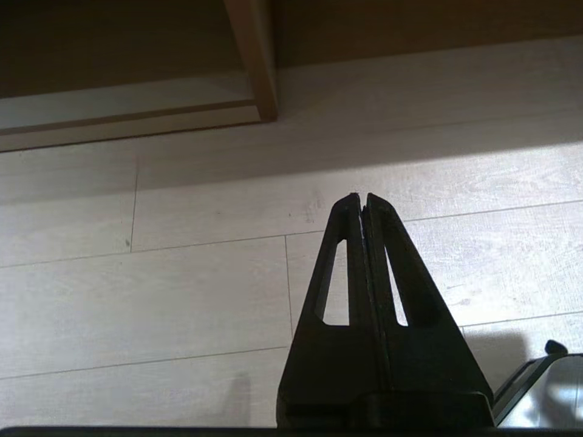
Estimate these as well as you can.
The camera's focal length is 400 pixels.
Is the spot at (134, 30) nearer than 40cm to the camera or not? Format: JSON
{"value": false}
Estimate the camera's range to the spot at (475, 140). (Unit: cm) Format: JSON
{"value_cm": 75.1}
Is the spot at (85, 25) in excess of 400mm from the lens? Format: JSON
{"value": true}
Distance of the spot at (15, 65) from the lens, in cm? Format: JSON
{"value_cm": 85.8}
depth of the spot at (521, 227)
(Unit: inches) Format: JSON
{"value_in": 26.7}
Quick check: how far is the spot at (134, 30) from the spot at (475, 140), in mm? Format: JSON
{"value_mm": 739}
